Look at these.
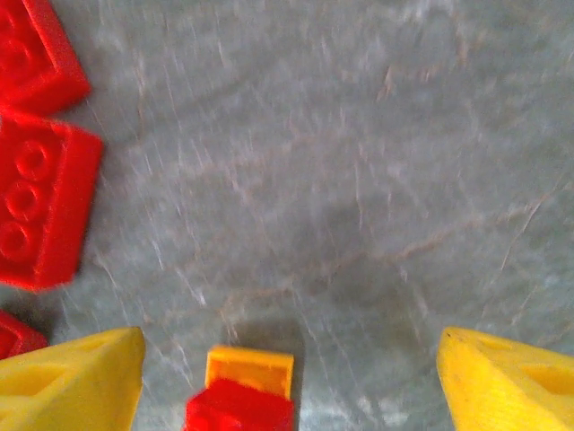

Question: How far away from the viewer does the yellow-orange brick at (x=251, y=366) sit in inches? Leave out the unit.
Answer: 5.1

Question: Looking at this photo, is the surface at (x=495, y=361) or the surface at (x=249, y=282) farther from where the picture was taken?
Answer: surface at (x=249, y=282)

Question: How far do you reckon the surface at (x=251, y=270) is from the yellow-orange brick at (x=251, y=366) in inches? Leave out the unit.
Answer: 1.4

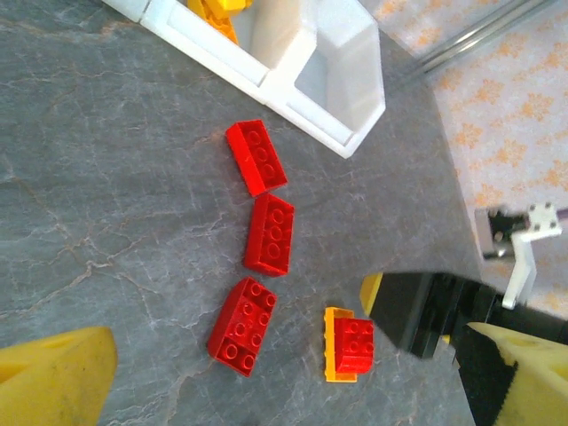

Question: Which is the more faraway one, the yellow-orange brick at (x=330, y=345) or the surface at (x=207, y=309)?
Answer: yellow-orange brick at (x=330, y=345)

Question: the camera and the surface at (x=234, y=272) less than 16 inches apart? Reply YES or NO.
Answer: YES

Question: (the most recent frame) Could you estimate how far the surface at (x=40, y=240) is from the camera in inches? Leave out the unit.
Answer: 7.7

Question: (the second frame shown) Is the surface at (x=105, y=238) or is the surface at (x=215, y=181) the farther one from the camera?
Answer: surface at (x=215, y=181)

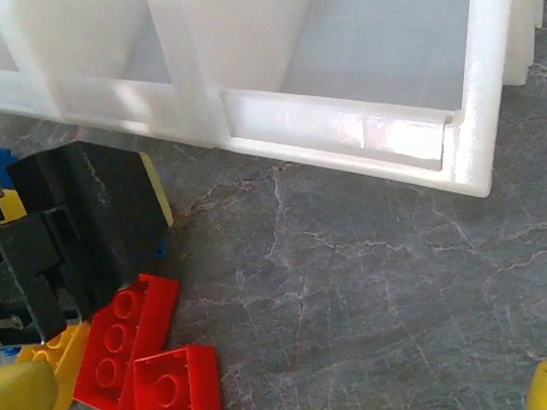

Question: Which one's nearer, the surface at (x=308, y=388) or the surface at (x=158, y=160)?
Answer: surface at (x=308, y=388)

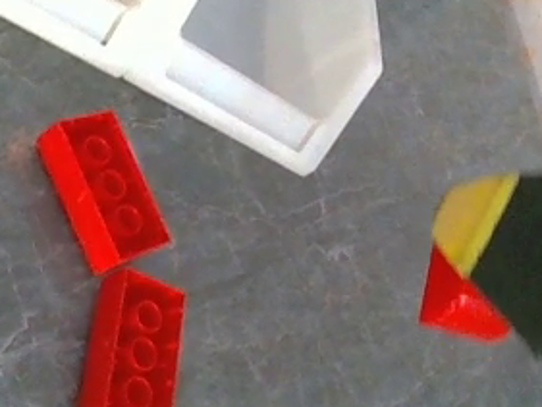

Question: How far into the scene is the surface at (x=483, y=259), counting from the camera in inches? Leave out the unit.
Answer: 9.4

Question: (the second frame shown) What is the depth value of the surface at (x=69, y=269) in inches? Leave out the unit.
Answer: 8.0

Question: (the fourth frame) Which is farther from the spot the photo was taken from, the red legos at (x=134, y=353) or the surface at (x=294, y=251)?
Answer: surface at (x=294, y=251)

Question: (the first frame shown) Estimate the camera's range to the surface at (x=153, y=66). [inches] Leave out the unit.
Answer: 6.1

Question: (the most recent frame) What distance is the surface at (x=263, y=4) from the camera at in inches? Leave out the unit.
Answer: 18.7

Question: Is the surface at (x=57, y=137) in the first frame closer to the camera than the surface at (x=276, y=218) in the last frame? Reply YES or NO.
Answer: YES

